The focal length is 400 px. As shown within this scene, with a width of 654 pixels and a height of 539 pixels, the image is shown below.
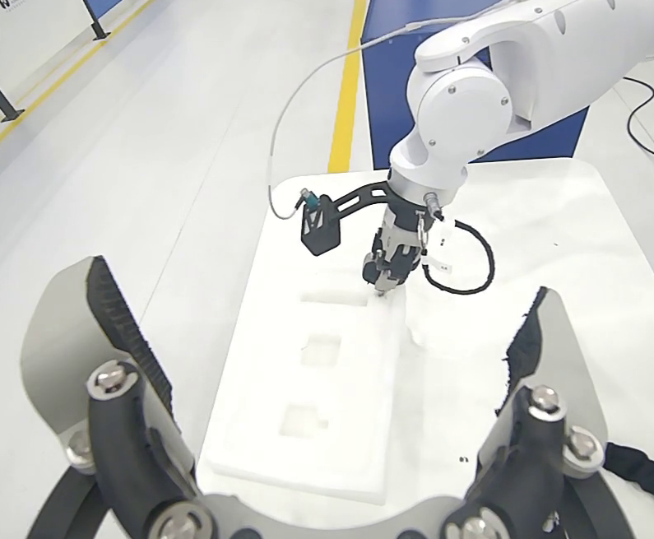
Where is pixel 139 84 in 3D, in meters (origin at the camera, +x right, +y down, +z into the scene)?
(-1.364, -1.345, 2.833)

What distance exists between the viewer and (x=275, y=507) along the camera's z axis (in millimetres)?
419

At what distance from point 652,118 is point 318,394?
2084 millimetres

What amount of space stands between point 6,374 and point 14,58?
9.105 ft

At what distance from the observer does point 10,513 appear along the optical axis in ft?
3.478

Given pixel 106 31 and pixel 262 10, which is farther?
pixel 106 31

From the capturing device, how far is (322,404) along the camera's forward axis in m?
0.458

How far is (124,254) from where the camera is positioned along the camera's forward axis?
167.9cm

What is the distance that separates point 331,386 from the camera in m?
0.471

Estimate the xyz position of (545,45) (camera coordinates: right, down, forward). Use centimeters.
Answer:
(16.7, -17.1, 28.9)

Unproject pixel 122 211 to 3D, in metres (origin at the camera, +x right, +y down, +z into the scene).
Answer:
(-0.974, -0.275, 1.876)

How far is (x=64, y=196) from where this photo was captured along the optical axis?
204.3 centimetres

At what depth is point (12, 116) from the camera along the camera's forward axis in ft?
9.322

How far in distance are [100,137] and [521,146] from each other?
2.479 metres

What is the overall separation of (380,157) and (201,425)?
900 mm

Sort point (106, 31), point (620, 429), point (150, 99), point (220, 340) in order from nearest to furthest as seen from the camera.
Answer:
point (620, 429) → point (220, 340) → point (150, 99) → point (106, 31)

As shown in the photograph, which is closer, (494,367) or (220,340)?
(494,367)

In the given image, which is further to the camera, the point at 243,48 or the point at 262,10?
the point at 262,10

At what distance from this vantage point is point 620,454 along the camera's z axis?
1.227 ft

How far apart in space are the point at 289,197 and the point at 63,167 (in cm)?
211.5

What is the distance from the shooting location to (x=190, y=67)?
285.0 cm

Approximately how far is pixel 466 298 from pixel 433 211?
21.9 cm

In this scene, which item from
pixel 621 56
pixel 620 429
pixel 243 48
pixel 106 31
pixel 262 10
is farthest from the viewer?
pixel 106 31
